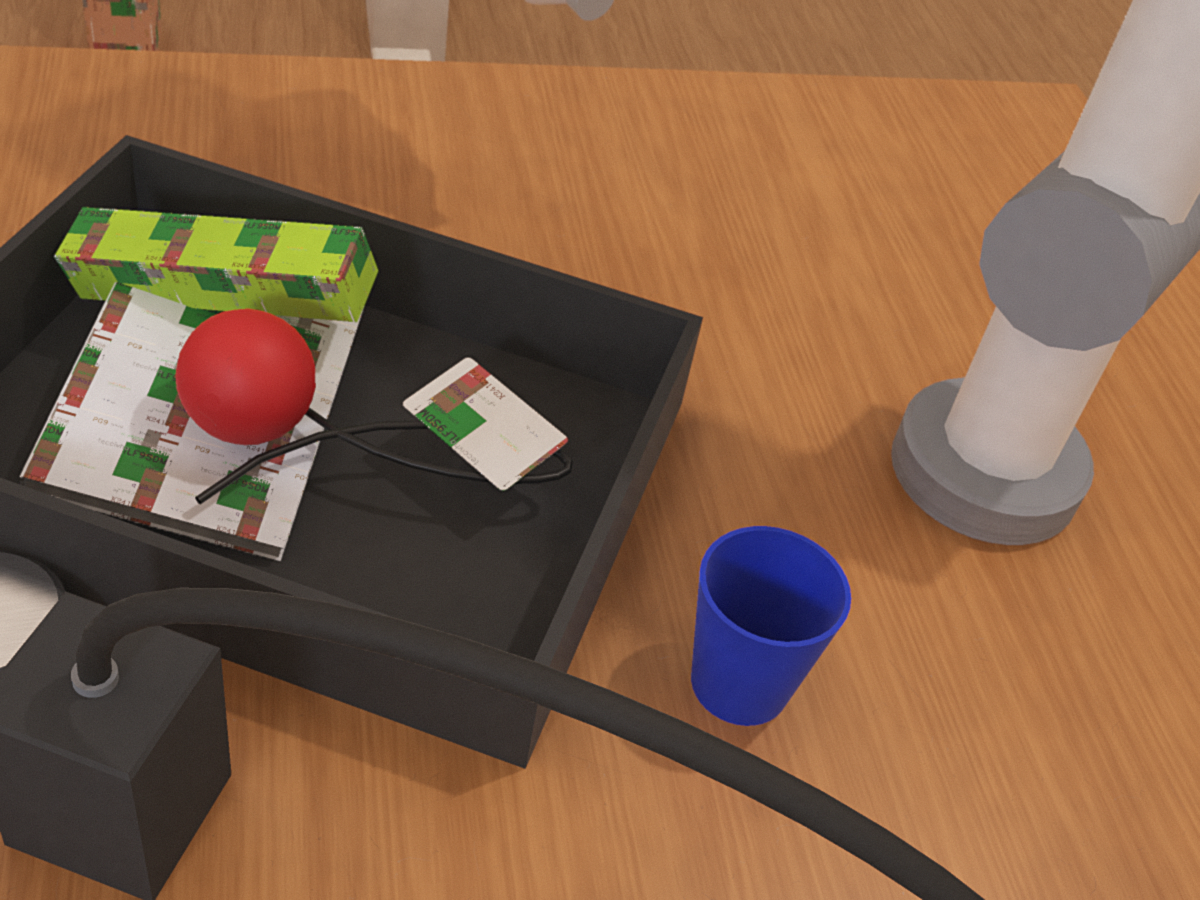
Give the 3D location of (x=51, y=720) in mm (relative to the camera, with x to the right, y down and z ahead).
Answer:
(-225, 111, 573)

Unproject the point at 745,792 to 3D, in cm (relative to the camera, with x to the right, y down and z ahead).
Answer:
(5.0, 11.9, 48.3)

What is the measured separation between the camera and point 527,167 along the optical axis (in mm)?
1089

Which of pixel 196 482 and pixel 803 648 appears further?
pixel 196 482

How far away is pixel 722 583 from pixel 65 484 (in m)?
0.357

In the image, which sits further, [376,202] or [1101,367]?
[376,202]

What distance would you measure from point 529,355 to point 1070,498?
13.99 inches

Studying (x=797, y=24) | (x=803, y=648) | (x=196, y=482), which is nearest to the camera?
(x=803, y=648)

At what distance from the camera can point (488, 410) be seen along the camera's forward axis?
2.691 ft

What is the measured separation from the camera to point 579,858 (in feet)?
2.235

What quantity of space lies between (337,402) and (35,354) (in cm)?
18.9

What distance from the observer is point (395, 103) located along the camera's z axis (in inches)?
44.34

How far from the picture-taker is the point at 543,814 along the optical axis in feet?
2.281

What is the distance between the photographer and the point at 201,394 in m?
0.746

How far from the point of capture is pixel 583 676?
75.7cm

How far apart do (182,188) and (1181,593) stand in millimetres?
691

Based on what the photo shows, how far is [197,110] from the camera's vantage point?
108.1 cm
